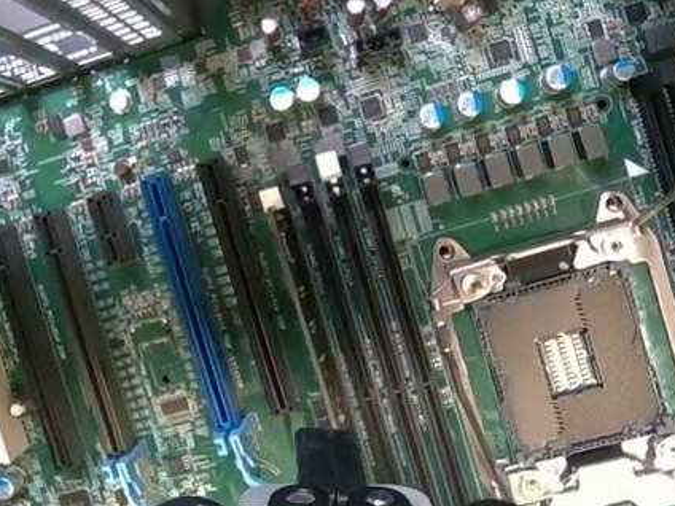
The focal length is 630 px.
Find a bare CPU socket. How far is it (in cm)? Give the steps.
Position in the image: (556, 363)
Opposite edges: (546, 280), (593, 445)
Apparent size = √((593 - 546)² + (445 - 280)²) = 172 px
Physical size ≈ 5.8 cm
Distance = focal length · physical size / apparent size = 630 · 5.8 / 172 = 21.2 cm
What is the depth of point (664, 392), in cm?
20.8
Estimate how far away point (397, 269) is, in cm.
21.0
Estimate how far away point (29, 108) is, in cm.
22.8
